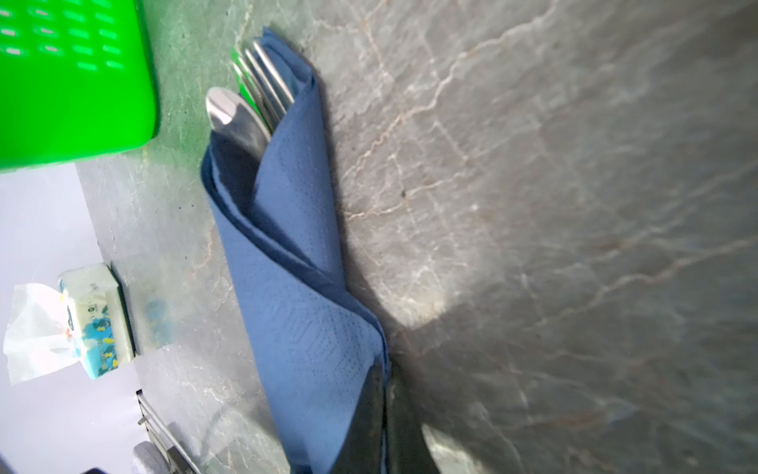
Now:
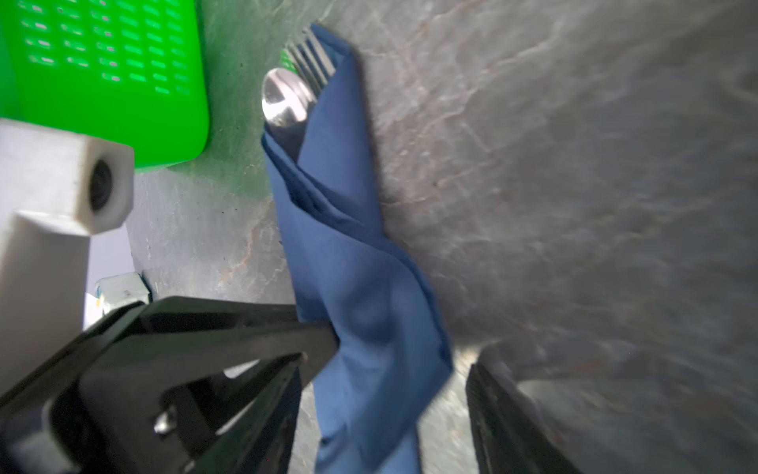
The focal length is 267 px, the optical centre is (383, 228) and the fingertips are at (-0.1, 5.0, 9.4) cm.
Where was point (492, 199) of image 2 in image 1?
[471, 218]
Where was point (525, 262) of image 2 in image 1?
[508, 296]
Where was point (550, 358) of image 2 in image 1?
[533, 405]
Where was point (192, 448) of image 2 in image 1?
out of view
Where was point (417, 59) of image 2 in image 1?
[380, 35]
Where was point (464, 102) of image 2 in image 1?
[437, 94]
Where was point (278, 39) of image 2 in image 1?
[220, 5]
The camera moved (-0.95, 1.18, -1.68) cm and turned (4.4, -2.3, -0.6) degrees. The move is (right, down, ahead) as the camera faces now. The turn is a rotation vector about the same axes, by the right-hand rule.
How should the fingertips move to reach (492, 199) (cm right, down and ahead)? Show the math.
Match in image 1: (471, 218)
Lens distortion: small
Corrected for the turn = (471, 218) rotated by (-4.4, 2.3, 0.6) degrees = (483, 240)
Parallax in y = 240 - 199 = 41 px
Pixels from centre = 240 - 228 = 12 px
Depth = (focal length * move down - pixels from centre * move ahead) / parallax = (267 * 1.18 - 12 * (-1.68)) / 41 = (315.06 - (-20.16)) / 41 = 335.22 / 41 = 8.2 cm
Right of the camera = (x - centre x) * depth / focal length = (492 - 383) * 8.2 / 267 = 3.3 cm
Down from the camera = (y - centre y) * depth / focal length = (199 - 228) * 8.2 / 267 = -0.9 cm
From the fingertips = (right, down, depth) - fingertips = (3.3, -0.9, 8.2) - (-0.1, 5.0, 9.4) = (3.4, -5.9, -1.2) cm
Between the fingers? no
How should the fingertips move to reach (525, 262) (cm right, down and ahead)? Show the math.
Match in image 1: (508, 296)
Lens distortion: small
Corrected for the turn = (508, 296) rotated by (-4.4, 2.3, 0.6) degrees = (524, 321)
Parallax in y = 321 - 262 = 59 px
Pixels from centre = 321 - 228 = 93 px
Depth = (focal length * move down - pixels from centre * move ahead) / parallax = (267 * 1.18 - 93 * (-1.68)) / 59 = (315.06 - (-156.24)) / 59 = 471.3 / 59 = 8.0 cm
Right of the camera = (x - centre x) * depth / focal length = (525 - 383) * 8.0 / 267 = 4.3 cm
Down from the camera = (y - centre y) * depth / focal length = (262 - 228) * 8.0 / 267 = 1.0 cm
From the fingertips = (right, down, depth) - fingertips = (4.3, 1.0, 8.0) - (-0.1, 5.0, 9.4) = (4.4, -4.0, -1.4) cm
Between the fingers? no
